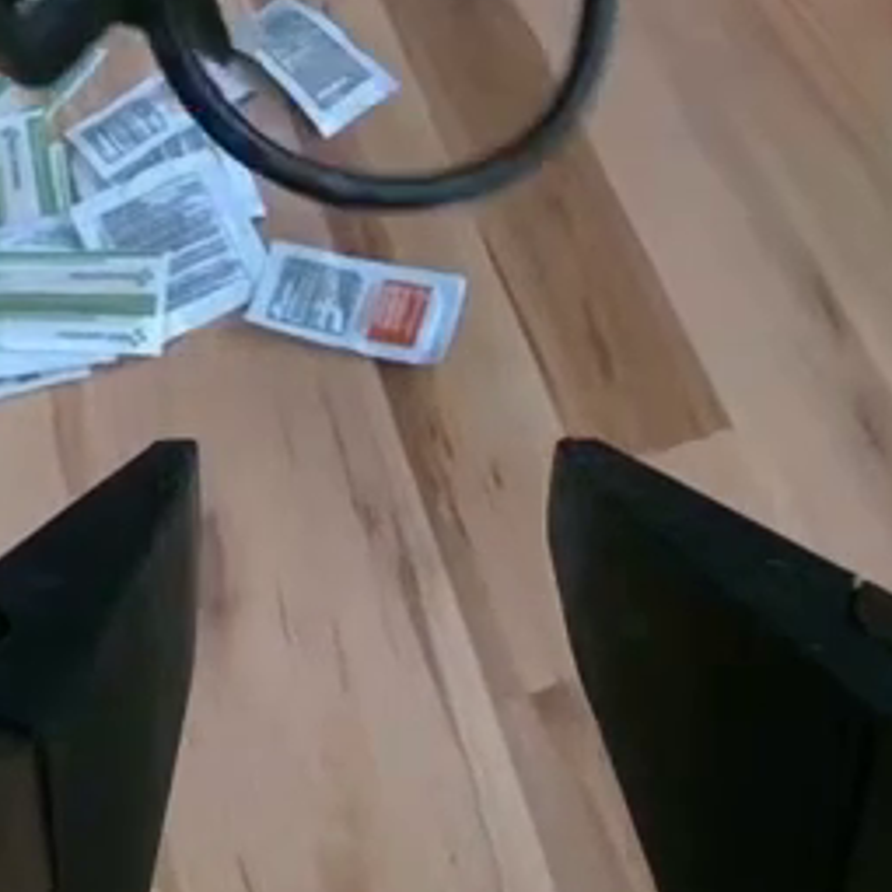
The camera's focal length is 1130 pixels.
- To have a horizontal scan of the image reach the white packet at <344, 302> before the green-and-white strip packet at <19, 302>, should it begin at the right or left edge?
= right
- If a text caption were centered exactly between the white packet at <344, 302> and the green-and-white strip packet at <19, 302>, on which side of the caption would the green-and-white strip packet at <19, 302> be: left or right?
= left
